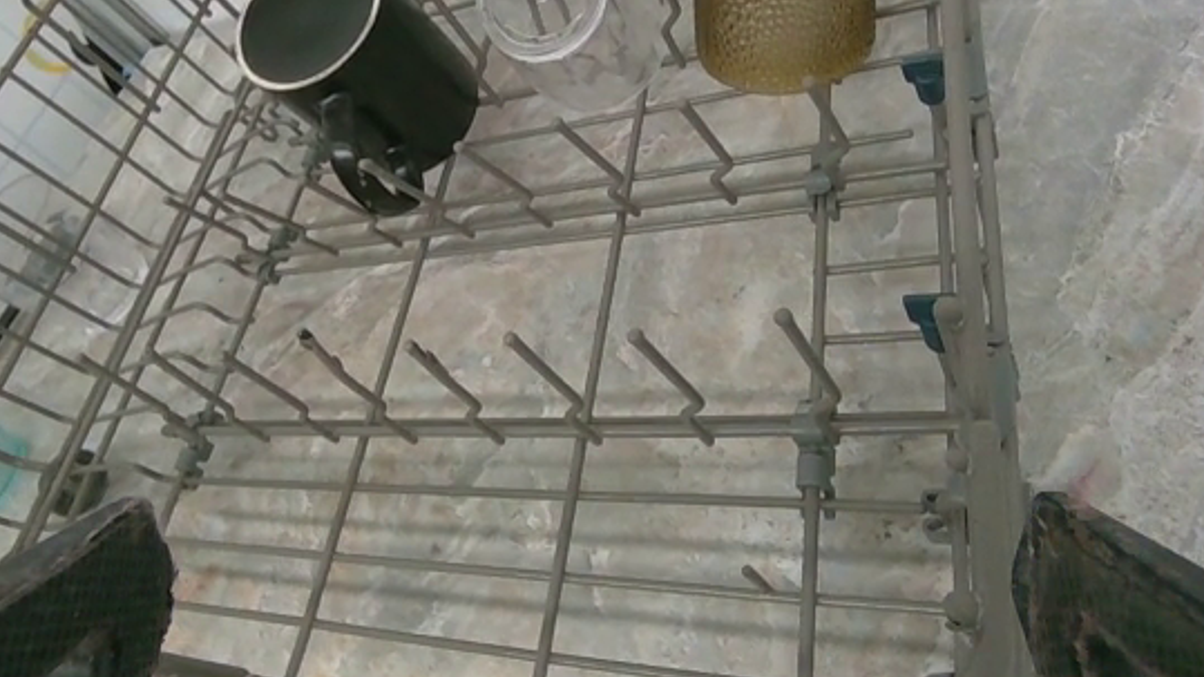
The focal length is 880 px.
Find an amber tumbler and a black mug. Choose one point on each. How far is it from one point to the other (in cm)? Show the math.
Amber tumbler: at (782, 1), depth: about 31.9 cm
Black mug: at (336, 39), depth: about 38.8 cm
Difference across the image: about 18.2 cm
Depth difference = 38.8 - 31.9 = 6.9 cm
Distance = sqrt(difference across the image^2 + depth difference^2) = sqrt(18.2^2 + 6.9^2) = 19.5 cm
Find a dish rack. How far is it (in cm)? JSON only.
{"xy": [452, 530], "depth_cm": 37.5}
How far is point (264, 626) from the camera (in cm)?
39.0
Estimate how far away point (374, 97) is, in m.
0.40
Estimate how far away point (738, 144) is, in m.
0.42
